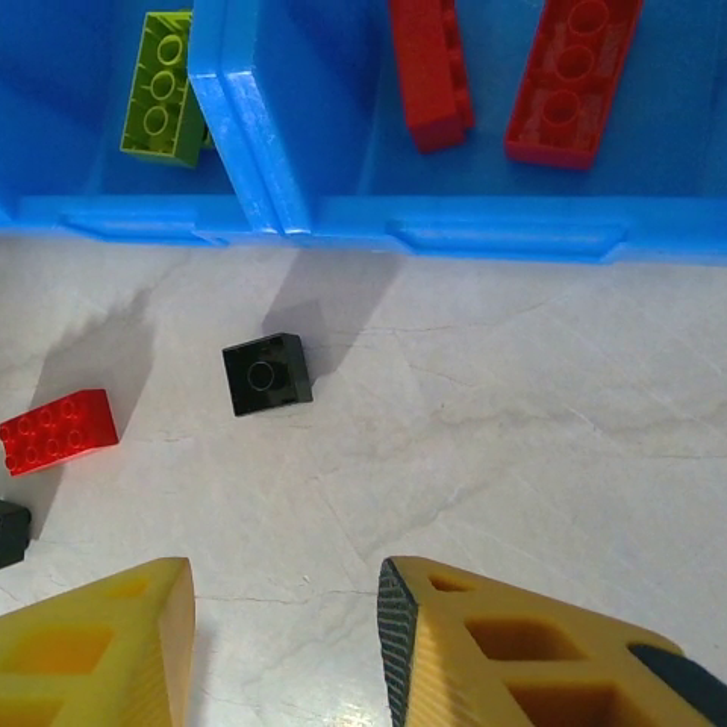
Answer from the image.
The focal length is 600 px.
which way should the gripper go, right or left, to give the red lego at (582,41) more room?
left
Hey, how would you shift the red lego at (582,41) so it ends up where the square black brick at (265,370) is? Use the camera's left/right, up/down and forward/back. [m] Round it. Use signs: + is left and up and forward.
0.11, -0.12, 0.05
